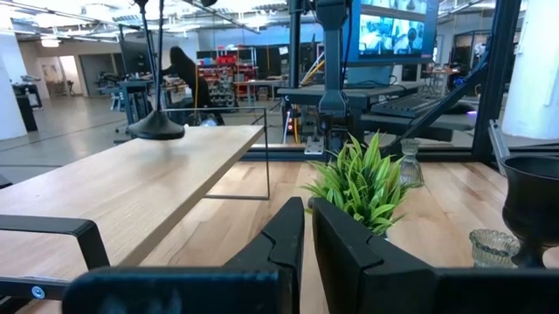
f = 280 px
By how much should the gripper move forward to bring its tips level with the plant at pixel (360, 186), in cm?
16.5
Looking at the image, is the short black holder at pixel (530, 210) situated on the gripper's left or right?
right
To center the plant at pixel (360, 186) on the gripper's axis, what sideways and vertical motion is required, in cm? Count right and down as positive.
6.9, 6.8
